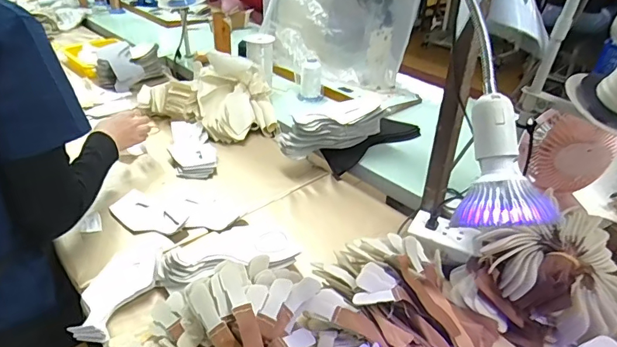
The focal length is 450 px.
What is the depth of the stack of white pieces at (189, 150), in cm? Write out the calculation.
Endpoints: (196, 122), (196, 179)
True size ≈ 12.8 cm
Size in pixels = 179 − 122 = 57 px
Distance from the camera = focal length × true size ÷ size in pixels = 450 × 12.8 ÷ 57 = 101.1 cm
